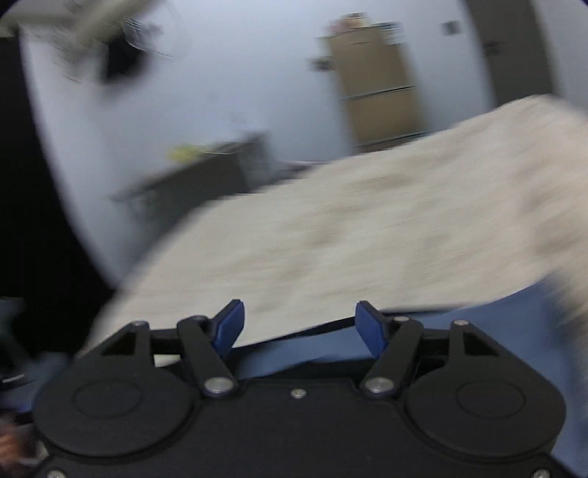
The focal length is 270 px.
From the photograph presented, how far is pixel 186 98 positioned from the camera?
1504 millimetres

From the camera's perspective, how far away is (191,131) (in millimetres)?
1617

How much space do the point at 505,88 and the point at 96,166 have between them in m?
3.02

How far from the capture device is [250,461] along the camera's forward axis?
38mm

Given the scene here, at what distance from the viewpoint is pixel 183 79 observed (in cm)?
143.5

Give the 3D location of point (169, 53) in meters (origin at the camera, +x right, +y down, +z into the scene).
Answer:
(-0.873, -1.265, 1.338)

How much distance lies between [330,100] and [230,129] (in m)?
0.65

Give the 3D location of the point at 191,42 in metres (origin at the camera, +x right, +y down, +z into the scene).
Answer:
(-0.707, -1.300, 1.304)

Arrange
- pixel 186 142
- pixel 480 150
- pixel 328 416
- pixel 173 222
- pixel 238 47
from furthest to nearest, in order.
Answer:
pixel 173 222
pixel 186 142
pixel 238 47
pixel 480 150
pixel 328 416

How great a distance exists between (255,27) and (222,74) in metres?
0.37

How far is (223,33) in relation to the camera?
50.45 inches

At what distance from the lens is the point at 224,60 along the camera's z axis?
1.38 meters

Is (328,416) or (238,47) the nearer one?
(328,416)

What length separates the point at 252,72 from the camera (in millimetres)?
1411

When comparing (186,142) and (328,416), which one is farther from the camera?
(186,142)

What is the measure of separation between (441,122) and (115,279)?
256.7 cm

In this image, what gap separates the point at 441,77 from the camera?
129.2 centimetres

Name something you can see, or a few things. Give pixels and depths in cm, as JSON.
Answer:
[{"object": "brown cabinet", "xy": [379, 81], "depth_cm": 105.6}]
